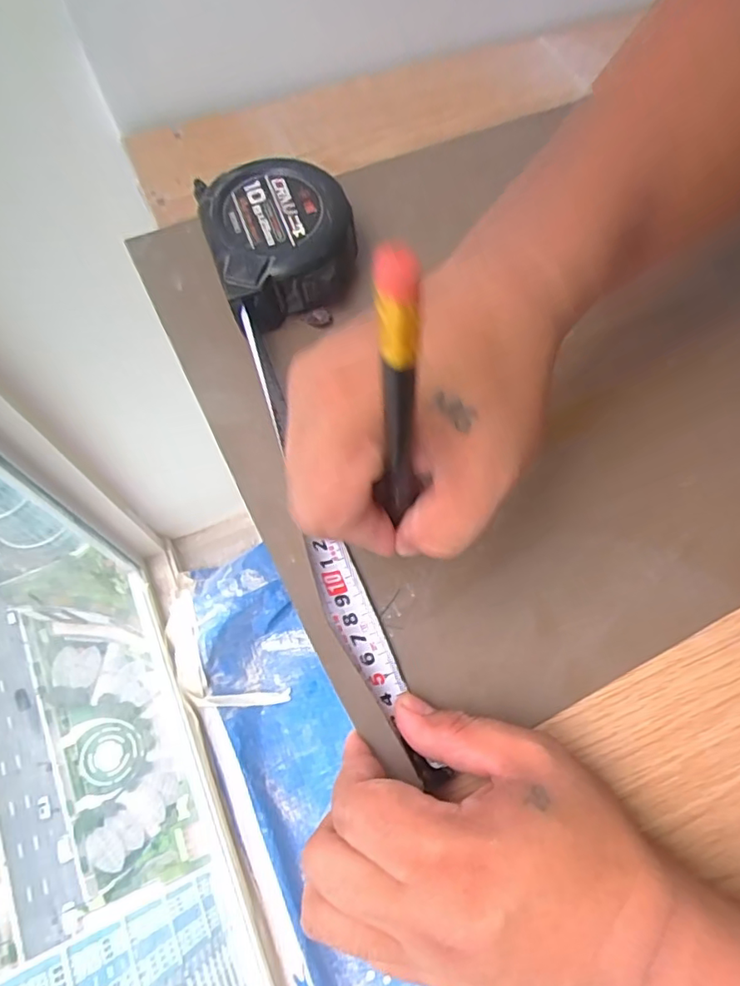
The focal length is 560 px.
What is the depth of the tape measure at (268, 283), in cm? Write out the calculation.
Endpoints: (260, 162), (452, 775)
Actual size ≈ 32.7 cm
Apparent size = √((452 − 260)² + (775 − 162)²) = 642 px
Depth = focal length × actual size / apparent size = 560 × 32.7 / 642 = 28.5 cm
